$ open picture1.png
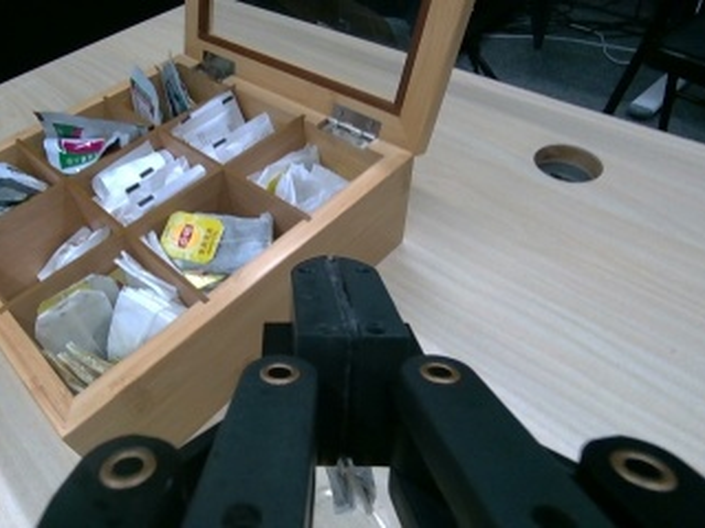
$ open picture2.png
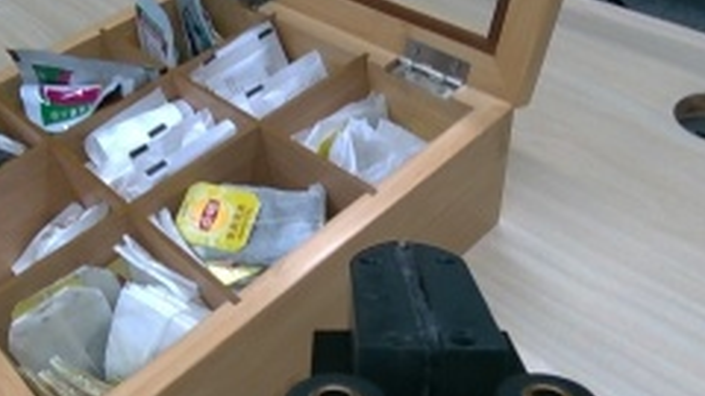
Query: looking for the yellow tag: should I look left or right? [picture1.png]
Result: left
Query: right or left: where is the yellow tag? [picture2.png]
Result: left
